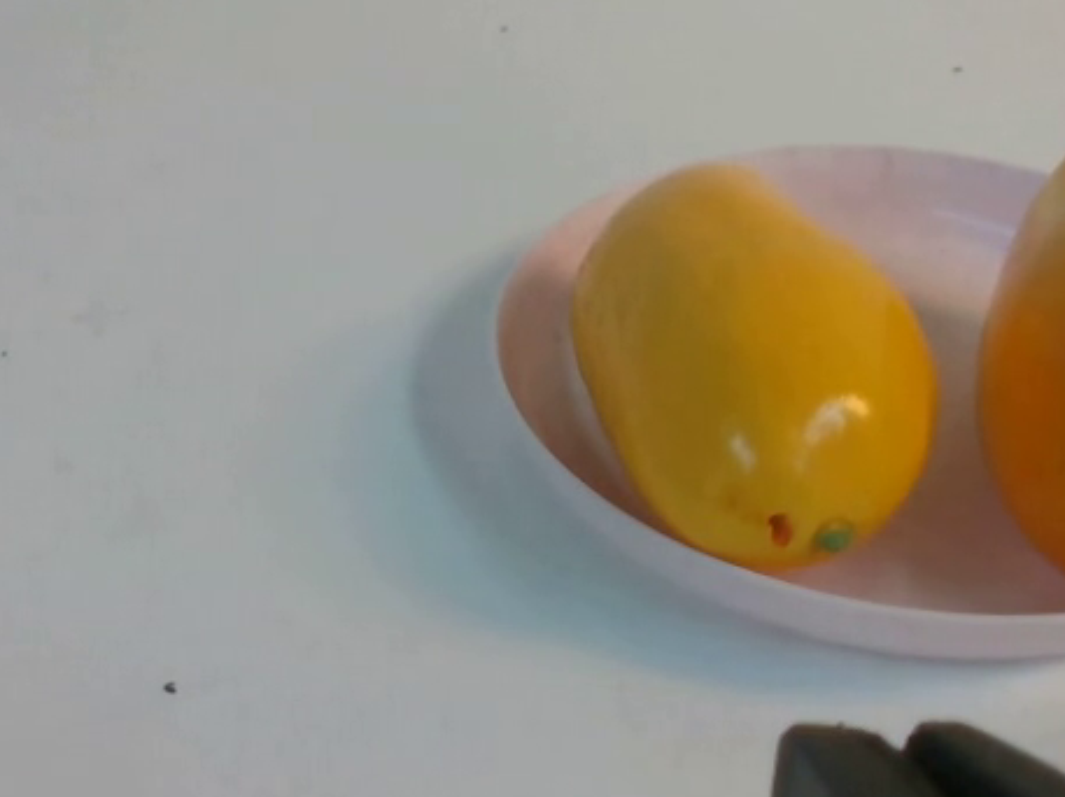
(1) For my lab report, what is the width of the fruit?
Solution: 65 millimetres
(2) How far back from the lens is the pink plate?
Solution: 272 millimetres
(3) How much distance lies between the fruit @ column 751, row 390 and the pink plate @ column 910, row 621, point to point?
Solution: 53 millimetres
